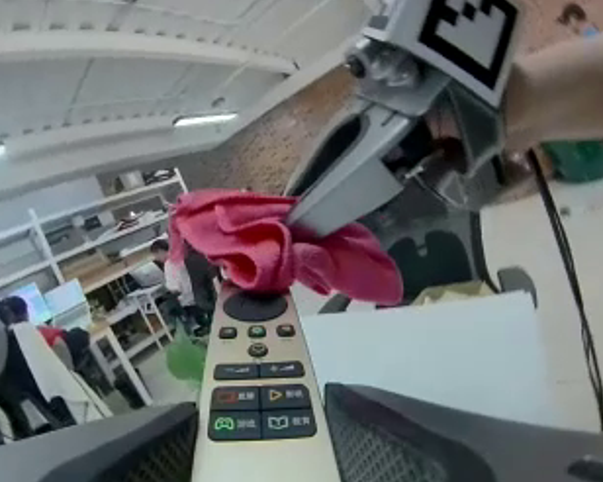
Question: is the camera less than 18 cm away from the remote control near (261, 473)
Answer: yes

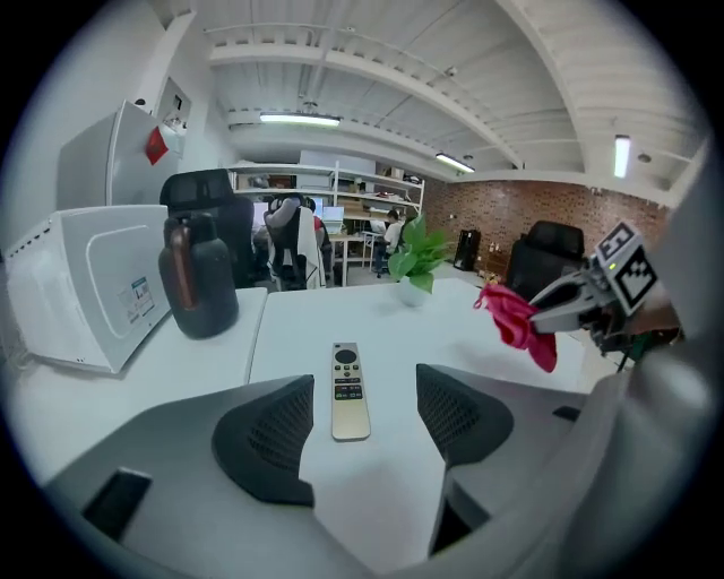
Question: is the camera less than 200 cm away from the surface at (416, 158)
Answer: no

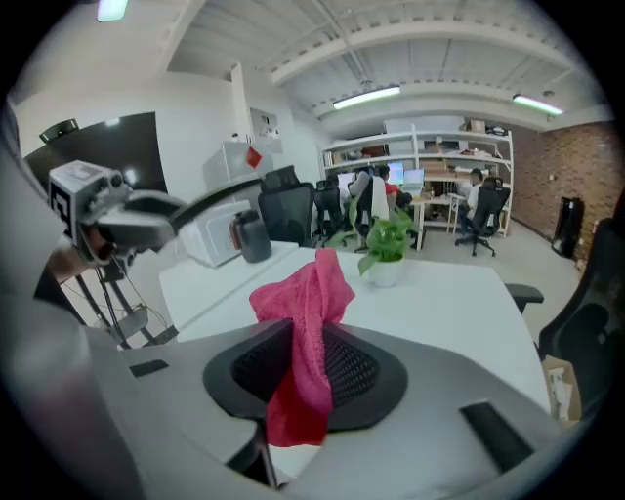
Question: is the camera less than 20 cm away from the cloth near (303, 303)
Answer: yes

